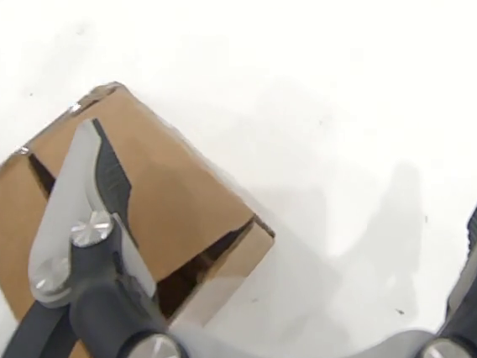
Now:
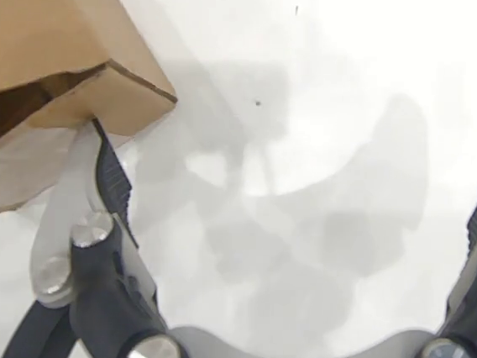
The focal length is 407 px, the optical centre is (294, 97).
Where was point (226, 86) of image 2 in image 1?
[371, 294]
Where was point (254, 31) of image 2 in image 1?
[391, 240]
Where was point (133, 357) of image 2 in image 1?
on the gripper
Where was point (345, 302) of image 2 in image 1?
out of view
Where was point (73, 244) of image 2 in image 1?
on the gripper
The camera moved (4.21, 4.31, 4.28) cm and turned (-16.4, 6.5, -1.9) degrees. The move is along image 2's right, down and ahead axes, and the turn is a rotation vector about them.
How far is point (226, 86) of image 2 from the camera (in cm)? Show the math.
Same point in image 1: (371, 294)
Lens distortion: small
With the camera's turn undone = (371, 294) rotated by (16.4, -6.5, 1.9) degrees = (315, 164)
Shift in x = 315 - 226 = 89 px
Pixels from centre = 315 - 294 = 21 px
Depth = (focal length * move right - pixels from centre * move ahead) / shift = (407 * 4.21 - 21 * 4.28) / 89 = (1713.47 - 89.88) / 89 = 1623.59 / 89 = 18.2 cm
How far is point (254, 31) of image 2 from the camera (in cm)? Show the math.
Same point in image 1: (391, 240)
Lens distortion: small
With the camera's turn undone = (391, 240) rotated by (16.4, -6.5, 1.9) degrees = (336, 119)
Shift in y = 119 - 31 = 88 px
Pixels from centre = 119 - 97 = 22 px
Depth = (focal length * move down - pixels from centre * move ahead) / shift = (407 * 4.31 - 22 * 4.28) / 88 = (1754.17 - 94.16) / 88 = 1660.01 / 88 = 18.9 cm
